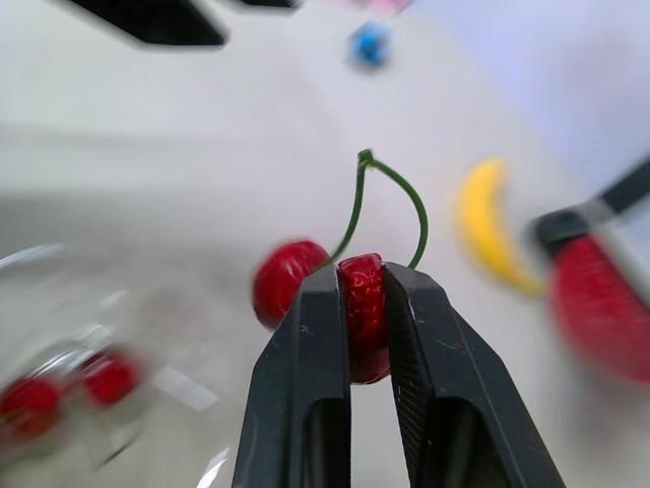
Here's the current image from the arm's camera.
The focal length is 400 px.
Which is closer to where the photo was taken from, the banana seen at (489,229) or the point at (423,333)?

The point at (423,333)

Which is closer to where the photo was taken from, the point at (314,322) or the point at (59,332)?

The point at (314,322)

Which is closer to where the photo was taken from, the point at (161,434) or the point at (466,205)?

The point at (161,434)

